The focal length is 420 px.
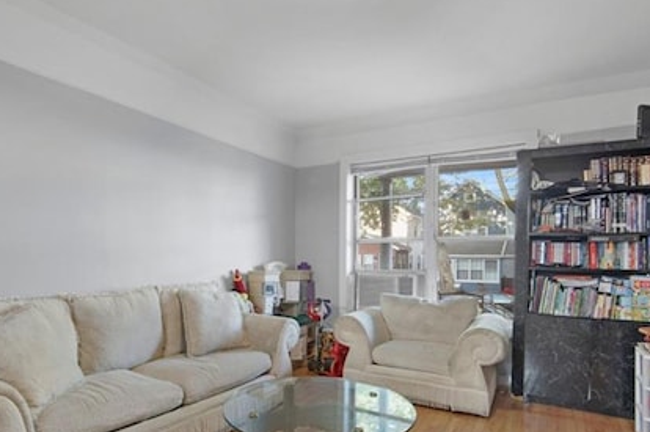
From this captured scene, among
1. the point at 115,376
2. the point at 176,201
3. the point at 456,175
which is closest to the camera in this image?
the point at 115,376

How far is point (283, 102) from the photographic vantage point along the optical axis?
421 centimetres

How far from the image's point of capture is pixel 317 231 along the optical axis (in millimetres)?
4977

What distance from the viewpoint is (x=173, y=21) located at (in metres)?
2.75

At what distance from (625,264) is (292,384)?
2.65 meters

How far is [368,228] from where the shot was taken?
485 cm

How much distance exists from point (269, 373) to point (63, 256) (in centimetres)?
166

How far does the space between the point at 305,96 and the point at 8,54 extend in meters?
2.30

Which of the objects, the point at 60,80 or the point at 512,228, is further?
the point at 512,228

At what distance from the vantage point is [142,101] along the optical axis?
327 centimetres

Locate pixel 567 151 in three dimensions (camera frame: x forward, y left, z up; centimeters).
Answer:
(345, -191, 49)

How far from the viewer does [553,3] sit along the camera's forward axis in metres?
2.60

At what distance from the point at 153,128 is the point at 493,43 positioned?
2606 mm

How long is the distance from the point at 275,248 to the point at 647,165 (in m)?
3.39

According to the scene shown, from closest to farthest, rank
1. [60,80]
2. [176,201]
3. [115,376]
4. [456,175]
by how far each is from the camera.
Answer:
1. [115,376]
2. [60,80]
3. [176,201]
4. [456,175]

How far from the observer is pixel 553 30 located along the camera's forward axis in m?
2.89

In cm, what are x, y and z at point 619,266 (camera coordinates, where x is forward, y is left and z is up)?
(326, -223, -40)

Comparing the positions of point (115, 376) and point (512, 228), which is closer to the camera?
point (115, 376)

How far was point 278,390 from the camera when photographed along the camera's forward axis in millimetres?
2414

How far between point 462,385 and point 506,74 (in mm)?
2468

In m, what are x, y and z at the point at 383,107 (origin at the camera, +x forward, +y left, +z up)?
(4.32, -0.58, 1.06)

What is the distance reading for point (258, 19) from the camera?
2740 millimetres
